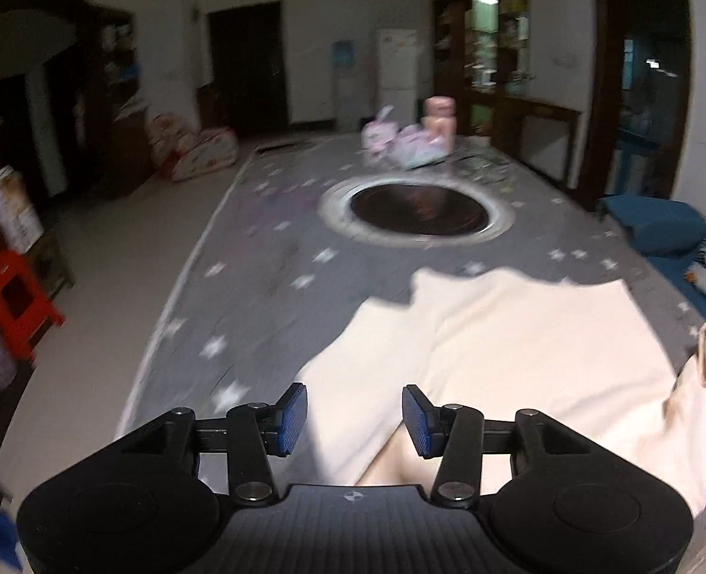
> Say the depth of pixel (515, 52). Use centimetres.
In camera coordinates, pixel (515, 52) has a depth of 261.1 centimetres.
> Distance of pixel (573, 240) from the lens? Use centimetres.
The depth of pixel (573, 240) is 46.6 centimetres.
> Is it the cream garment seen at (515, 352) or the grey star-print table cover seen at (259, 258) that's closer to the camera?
From the camera's viewpoint, the closer of the cream garment seen at (515, 352) and the grey star-print table cover seen at (259, 258) is the cream garment.
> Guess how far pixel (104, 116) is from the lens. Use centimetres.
Pixel (104, 116) has a depth from the camera of 253.6 centimetres.
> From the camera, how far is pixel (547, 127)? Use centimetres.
The depth at pixel (547, 127) is 238.3 centimetres.
